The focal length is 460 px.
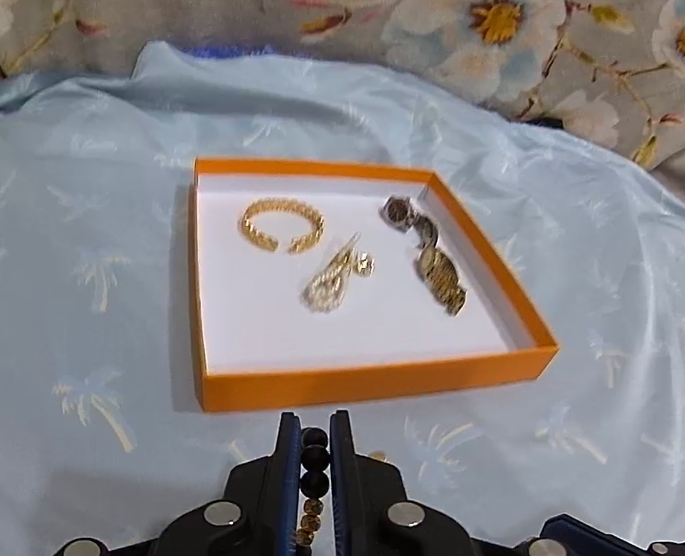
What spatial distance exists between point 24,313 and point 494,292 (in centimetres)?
31.0

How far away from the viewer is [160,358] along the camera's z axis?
0.23 m

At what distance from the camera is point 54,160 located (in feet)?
1.09

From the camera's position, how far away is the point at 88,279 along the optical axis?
254mm

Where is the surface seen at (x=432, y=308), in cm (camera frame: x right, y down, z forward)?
(6.1, 2.0, 30.5)

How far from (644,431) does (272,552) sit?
0.974 feet

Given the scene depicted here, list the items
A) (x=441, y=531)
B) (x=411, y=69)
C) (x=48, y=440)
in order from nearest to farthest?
(x=441, y=531) < (x=48, y=440) < (x=411, y=69)

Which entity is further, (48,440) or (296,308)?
(296,308)

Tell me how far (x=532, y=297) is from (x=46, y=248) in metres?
0.35

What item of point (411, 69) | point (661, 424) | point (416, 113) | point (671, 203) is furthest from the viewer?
point (671, 203)

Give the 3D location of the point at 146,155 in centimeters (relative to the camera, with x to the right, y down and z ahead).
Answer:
(-17.2, -11.1, 37.3)

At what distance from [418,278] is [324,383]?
139 millimetres

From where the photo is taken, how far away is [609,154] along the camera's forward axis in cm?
58.8

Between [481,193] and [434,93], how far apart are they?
5.16 inches

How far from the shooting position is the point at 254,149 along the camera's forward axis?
40.5cm

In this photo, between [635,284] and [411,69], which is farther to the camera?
[411,69]

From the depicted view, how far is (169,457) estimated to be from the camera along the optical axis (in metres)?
0.18

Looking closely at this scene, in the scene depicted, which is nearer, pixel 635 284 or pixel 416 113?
pixel 635 284

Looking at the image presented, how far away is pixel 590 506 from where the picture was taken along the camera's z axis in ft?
0.68

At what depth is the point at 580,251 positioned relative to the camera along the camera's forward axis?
0.41 metres

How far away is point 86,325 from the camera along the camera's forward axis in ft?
0.75

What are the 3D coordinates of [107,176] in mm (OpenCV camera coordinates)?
(-190, -86, 335)

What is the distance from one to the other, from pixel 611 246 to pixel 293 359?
35.9 cm
